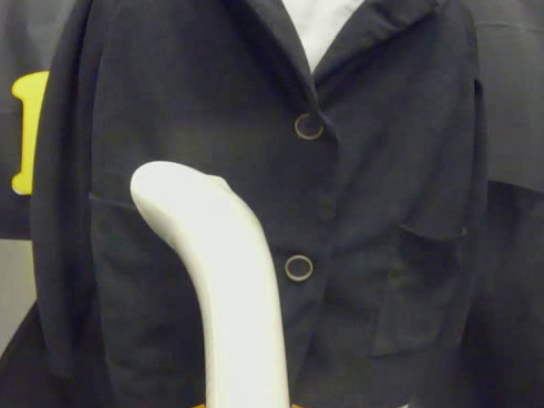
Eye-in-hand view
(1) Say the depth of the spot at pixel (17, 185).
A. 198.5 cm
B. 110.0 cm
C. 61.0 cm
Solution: C
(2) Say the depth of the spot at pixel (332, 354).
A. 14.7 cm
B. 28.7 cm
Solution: B
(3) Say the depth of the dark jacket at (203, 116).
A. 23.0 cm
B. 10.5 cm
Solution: A
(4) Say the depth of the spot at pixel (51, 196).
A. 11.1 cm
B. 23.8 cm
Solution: B
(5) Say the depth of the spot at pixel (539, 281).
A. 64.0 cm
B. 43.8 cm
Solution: B
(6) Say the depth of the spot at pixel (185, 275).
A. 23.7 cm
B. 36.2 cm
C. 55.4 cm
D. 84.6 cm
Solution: A
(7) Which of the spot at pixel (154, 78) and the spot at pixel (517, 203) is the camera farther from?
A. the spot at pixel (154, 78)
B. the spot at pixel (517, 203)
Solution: B
